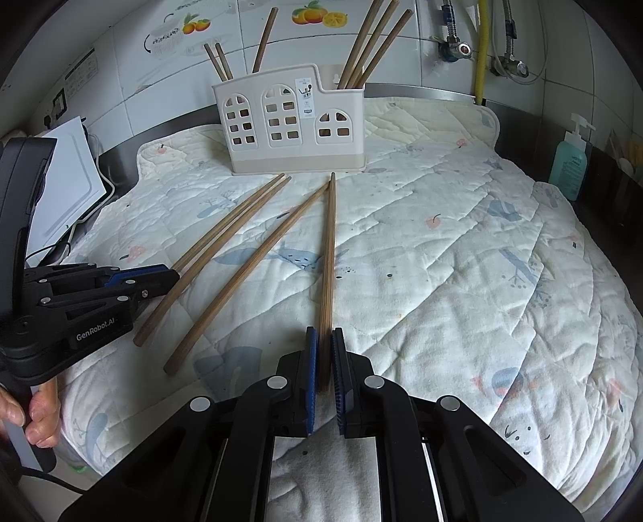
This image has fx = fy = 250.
The depth of the held chopstick @ (330, 257) is 167 millimeters.
From where the picture was taken, the spot at pixel (321, 403) is about 102 millimeters away.
Between the spot at pixel (287, 383) and the spot at pixel (523, 240), the lens is nearest to the spot at pixel (287, 383).
Between the spot at pixel (220, 371) and the spot at pixel (388, 91), the more distant from the lens is the spot at pixel (388, 91).
The distance between the lens and the spot at pixel (484, 339) is 112 millimeters.
